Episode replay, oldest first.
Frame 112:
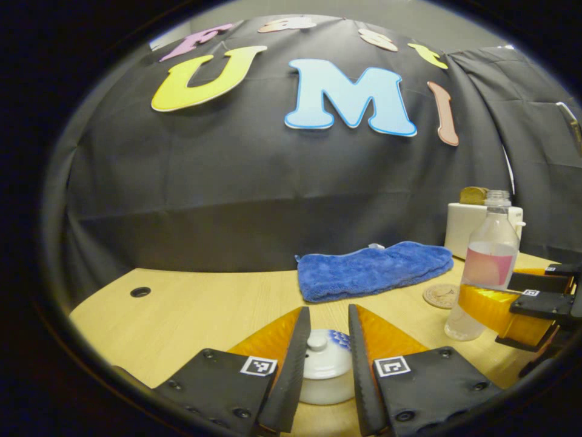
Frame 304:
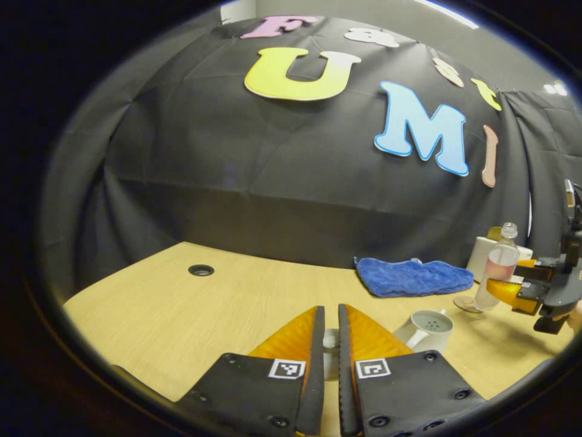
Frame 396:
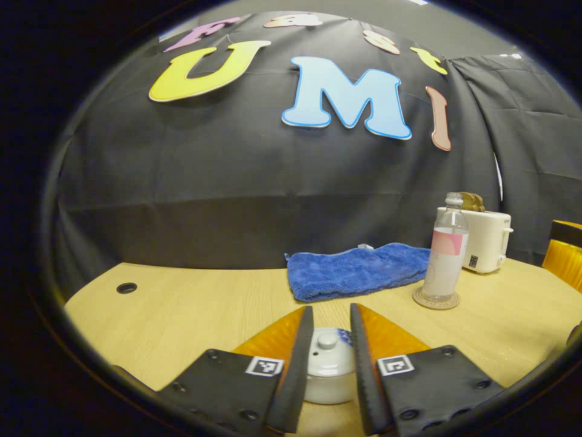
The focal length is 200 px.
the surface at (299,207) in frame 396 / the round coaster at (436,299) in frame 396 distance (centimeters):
37.2
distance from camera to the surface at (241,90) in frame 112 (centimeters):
41.5
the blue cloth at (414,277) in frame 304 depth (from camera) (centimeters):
41.0
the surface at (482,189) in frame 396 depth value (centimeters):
55.1
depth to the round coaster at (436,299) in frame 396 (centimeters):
23.6
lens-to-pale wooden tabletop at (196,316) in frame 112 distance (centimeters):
26.7
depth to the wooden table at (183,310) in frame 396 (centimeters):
26.5
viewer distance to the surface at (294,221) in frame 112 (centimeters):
46.6
